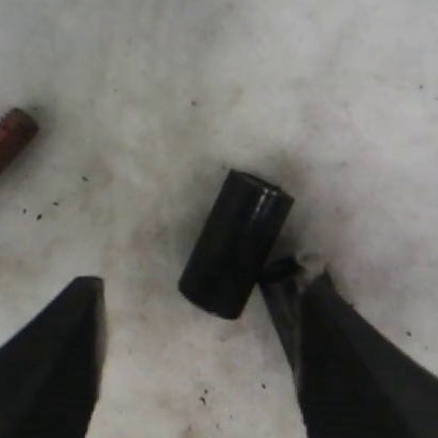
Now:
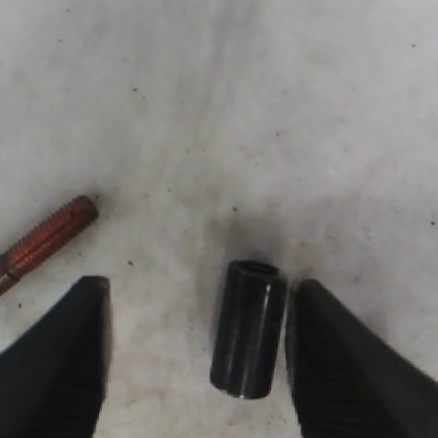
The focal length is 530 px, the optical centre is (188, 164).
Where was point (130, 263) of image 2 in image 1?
[85, 178]
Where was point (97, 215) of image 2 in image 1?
[38, 130]
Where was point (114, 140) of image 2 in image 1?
[45, 40]
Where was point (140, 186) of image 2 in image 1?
[83, 91]
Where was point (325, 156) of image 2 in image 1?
[290, 26]
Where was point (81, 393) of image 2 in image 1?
on the gripper
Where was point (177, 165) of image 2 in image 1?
[121, 60]
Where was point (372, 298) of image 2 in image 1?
[362, 182]
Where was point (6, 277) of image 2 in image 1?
out of view
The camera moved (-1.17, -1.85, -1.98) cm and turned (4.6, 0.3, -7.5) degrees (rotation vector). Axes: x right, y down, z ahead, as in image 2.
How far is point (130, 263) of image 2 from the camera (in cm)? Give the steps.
Same point in image 1: (85, 178)
Lens distortion: small
Corrected for the turn = (85, 178) rotated by (-4.6, -0.3, 7.5) degrees = (78, 207)
Disparity in y = 207 - 263 = -56 px
Pixels from centre = 207 - 164 = 43 px
Depth = (focal length * move down - pixels from centre * move ahead) / disparity = (530 * (-1.85) - 43 * (-1.98)) / (-56) = (-980.5 - (-85.14)) / (-56) = -895.36 / (-56) = 16.0 cm
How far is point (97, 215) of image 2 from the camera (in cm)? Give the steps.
Same point in image 1: (38, 130)
Lens distortion: small
Corrected for the turn = (38, 130) rotated by (-4.6, -0.3, 7.5) degrees = (38, 153)
Disparity in y = 153 - 215 = -62 px
Pixels from centre = 153 - 164 = -11 px
Depth = (focal length * move down - pixels from centre * move ahead) / disparity = (530 * (-1.85) - (-11) * (-1.98)) / (-62) = (-980.5 - 21.78) / (-62) = -1002.28 / (-62) = 16.2 cm
